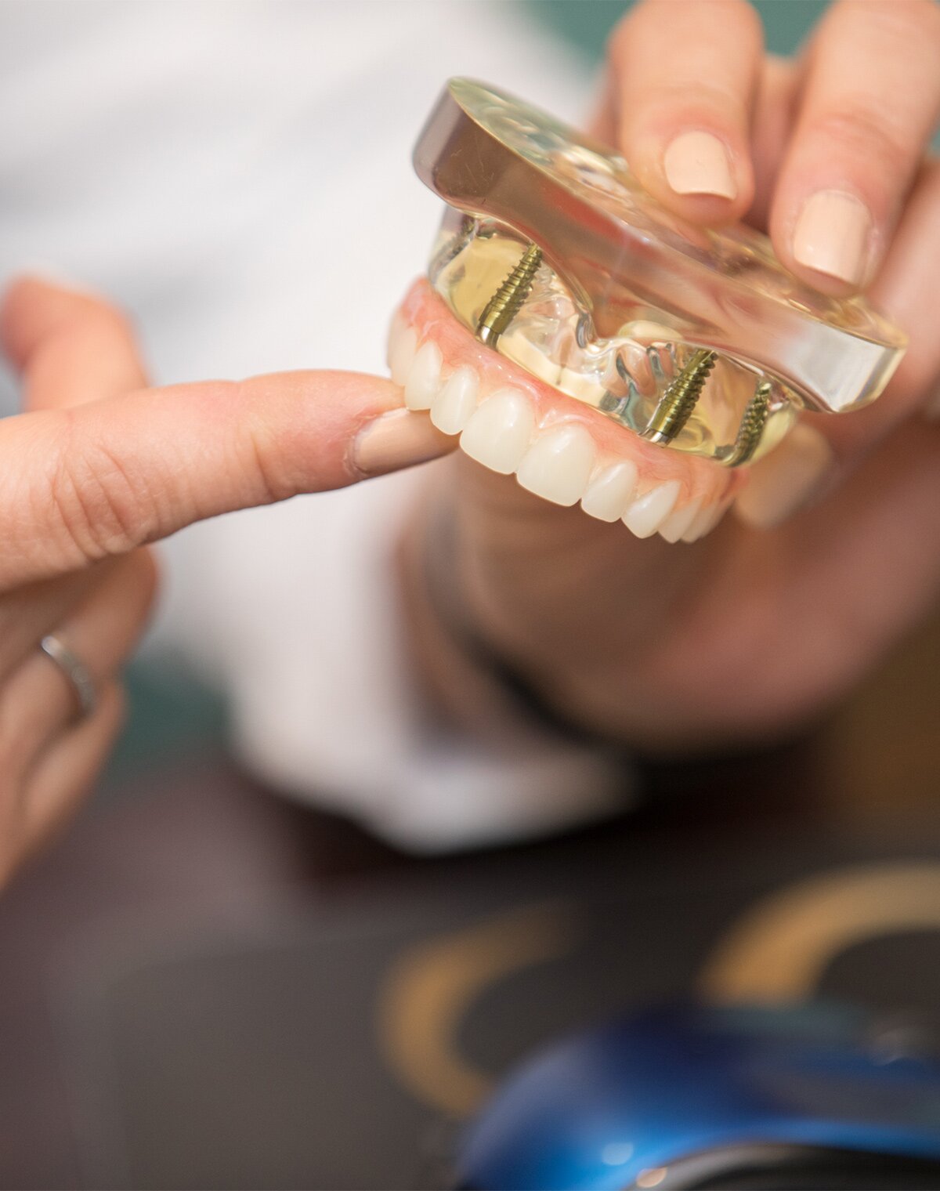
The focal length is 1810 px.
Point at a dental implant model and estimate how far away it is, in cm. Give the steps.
Pixel: (611, 325)
Edge pixels: (415, 164), (786, 428)
Size in pixels = sqrt((786 - 415)**2 + (428 - 164)**2) = 455 px
True size ~ 6.3 cm
Depth = focal length * true size / size in pixels = 1810 * 6.3 / 455 = 25.1 cm
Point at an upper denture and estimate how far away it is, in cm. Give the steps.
Pixel: (546, 430)
Edge pixels: (391, 337), (710, 526)
Size in pixels = sqrt((710 - 391)**2 + (526 - 337)**2) = 371 px
True size ~ 5.2 cm
Depth = focal length * true size / size in pixels = 1810 * 5.2 / 371 = 25.4 cm
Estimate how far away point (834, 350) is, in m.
0.241
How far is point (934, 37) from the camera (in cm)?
31.4
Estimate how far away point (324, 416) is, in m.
0.250
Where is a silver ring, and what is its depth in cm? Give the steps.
Pixel: (72, 672)
Edge pixels: (47, 634), (94, 707)
Size in pixels = sqrt((94 - 47)**2 + (707 - 634)**2) = 87 px
True size ~ 1.4 cm
Depth = focal length * true size / size in pixels = 1810 * 1.4 / 87 = 29.1 cm
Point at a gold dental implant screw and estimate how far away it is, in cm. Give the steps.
Pixel: (509, 297)
Edge pixels: (482, 342), (539, 247)
Size in pixels = sqrt((539 - 482)**2 + (342 - 247)**2) = 111 px
True size ~ 1.5 cm
Depth = focal length * true size / size in pixels = 1810 * 1.5 / 111 = 24.5 cm
